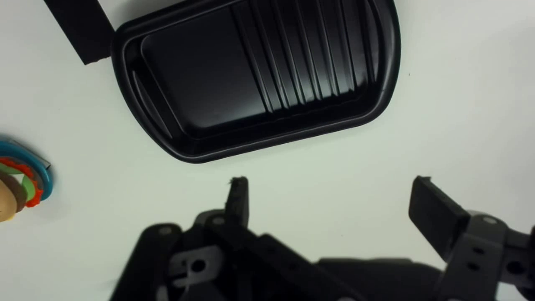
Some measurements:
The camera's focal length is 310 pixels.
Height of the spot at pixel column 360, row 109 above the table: 1.9 centimetres.
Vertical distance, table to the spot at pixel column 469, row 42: 0.0 centimetres.
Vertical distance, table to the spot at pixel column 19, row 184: 3.2 centimetres.
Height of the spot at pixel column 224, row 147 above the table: 2.1 centimetres.
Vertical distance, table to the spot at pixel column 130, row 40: 2.6 centimetres.
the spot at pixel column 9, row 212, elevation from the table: 5.2 centimetres.
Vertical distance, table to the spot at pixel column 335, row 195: 0.0 centimetres.
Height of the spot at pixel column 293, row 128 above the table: 1.8 centimetres.
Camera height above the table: 29.9 centimetres.
